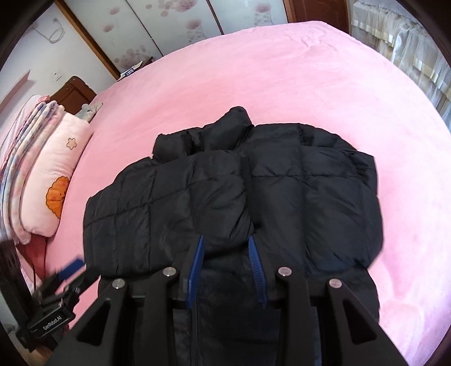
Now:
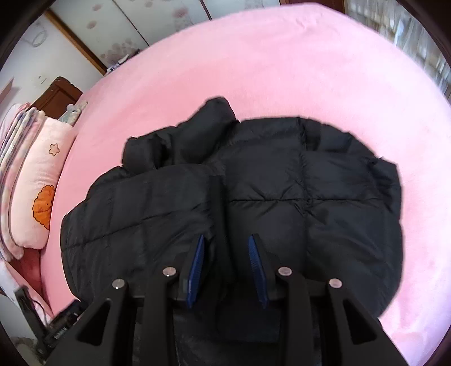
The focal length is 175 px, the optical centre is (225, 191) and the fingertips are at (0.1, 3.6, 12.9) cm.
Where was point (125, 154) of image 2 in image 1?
[156, 146]
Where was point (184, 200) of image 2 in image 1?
[225, 167]
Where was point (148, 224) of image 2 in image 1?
[193, 188]
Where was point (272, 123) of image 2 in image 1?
[279, 127]
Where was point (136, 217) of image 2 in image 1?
[181, 185]
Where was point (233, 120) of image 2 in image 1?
[250, 124]
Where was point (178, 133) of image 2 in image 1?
[207, 131]
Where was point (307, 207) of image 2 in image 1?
[304, 180]
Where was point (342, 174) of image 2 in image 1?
[329, 160]
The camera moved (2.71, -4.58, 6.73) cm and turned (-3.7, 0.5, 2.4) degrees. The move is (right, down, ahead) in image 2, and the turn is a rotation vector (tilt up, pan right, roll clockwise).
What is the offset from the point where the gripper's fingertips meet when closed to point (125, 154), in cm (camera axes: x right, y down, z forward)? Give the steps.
Match in image 1: (156, 146)
Lens distortion: too large to triangulate
Depth by eye ≈ 27.1 cm
Right of the camera ≈ -17.9 cm
Down from the camera ≈ -6.8 cm
From the fingertips = (right, down, depth) − fingertips = (-17.9, -6.8, 27.1) − (0.1, 3.6, 12.9) = (-18.0, -10.4, 14.2) cm
Between the fingers? no
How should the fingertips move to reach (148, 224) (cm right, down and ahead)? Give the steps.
Match in image 1: (193, 188)
Lens distortion: small
Without the rotation = (193, 188) rotated by (3.7, -0.5, -2.4) degrees = (191, 178)
Parallax in y = 178 − 224 = -46 px
Pixels from centre = 178 − 191 = -13 px
Depth = (focal length × move down − pixels from centre × move ahead) / parallax = (175 × (-4.58) − (-13) × 6.73) / (-46) = (-801.5 − (-87.49)) / (-46) = -714.01 / (-46) = 15.5 cm
Right of the camera ≈ -7.4 cm
Down from the camera ≈ 3.1 cm
From the fingertips = (right, down, depth) − fingertips = (-7.4, 3.1, 15.5) − (0.1, 3.6, 12.9) = (-7.5, -0.5, 2.6) cm
Between the fingers? no
